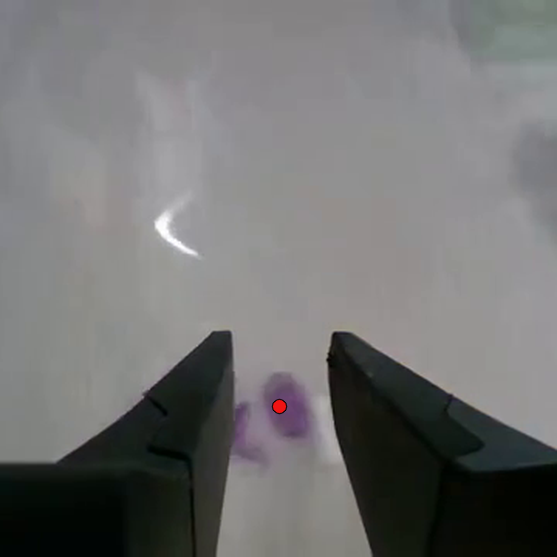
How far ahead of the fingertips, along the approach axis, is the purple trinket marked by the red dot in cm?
6.1 centimeters.
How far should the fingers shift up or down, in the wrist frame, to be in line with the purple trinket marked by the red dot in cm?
5.5 centimeters down.
